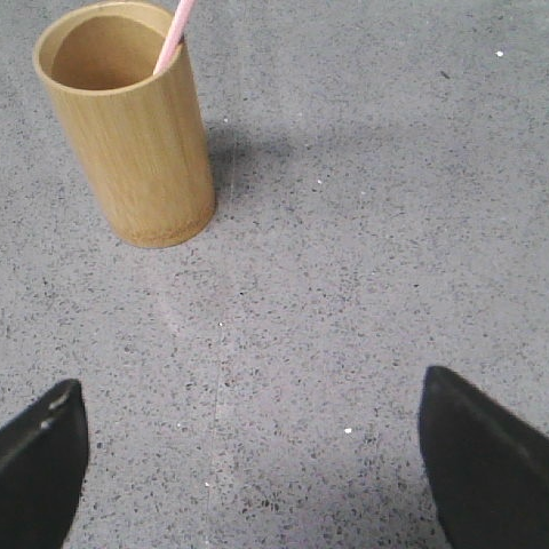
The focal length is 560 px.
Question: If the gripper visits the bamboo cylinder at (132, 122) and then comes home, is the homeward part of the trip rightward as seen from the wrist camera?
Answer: Yes.

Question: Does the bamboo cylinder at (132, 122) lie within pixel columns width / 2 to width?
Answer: No.

